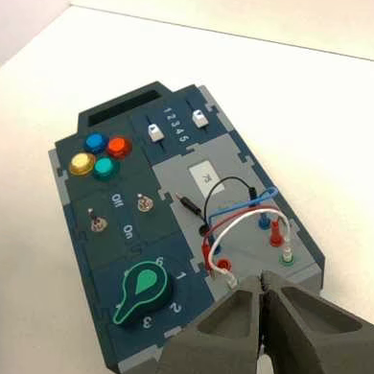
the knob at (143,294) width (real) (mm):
51
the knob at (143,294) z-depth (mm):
365
